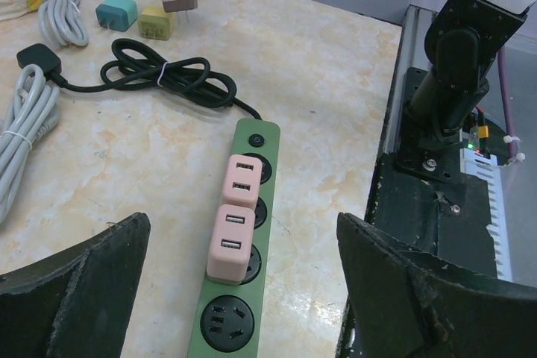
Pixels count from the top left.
Query: After exchanging the two side halves of this picture, would the right half contain the teal adapter @ (114, 22)? Format: JSON
Result: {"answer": "yes"}
Query: Measuring distance in pixels from the image's bottom edge, which of the green power strip @ (256, 132) or the teal adapter @ (114, 22) is closer? Format: JSON
Result: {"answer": "the green power strip"}
Query: From which side should air be blown at the teal adapter @ (114, 22) to move it toward the photo's middle, left or right? Format: JSON
Result: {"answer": "left"}
